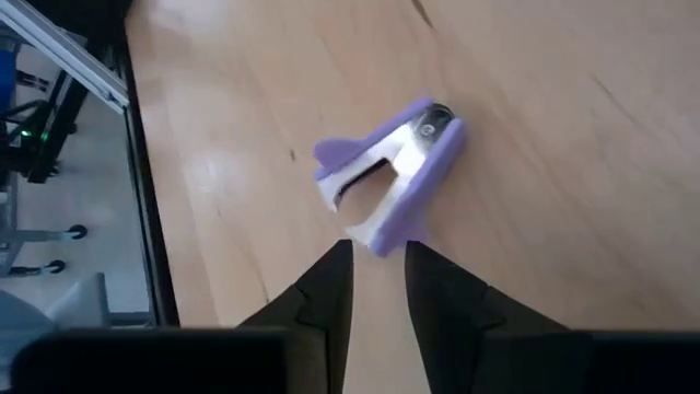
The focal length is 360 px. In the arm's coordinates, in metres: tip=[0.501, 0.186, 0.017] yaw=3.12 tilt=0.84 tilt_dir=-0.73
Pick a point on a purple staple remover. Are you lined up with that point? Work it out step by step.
Purple staple remover: pixel (419, 141)
Going straight down, the gripper lands at: (426, 254)
Gap right in the image: about 0.004 m
Gap up in the image: about 0.038 m
Image right, in the arm's axes = (cos(yaw), sin(yaw)) = (cos(3.12), sin(3.12)) = (-1.000, 0.022)
Image up, in the arm's axes = (-sin(yaw), cos(yaw)) = (-0.022, -1.000)
Move = gap right * image right + gap up * image up = 0.004 * (-1.000, 0.022) + 0.038 * (-0.022, -1.000) = (-0.005, -0.038) m
Target = tip + move = (0.501, 0.186) + (-0.005, -0.038) = (0.496, 0.148) m
Distance to move = sqrt((-0.005)^2 + (-0.038)^2) = 0.038 m
Lined up (within 0.02 m)? 0.038 >= 0.02, so no
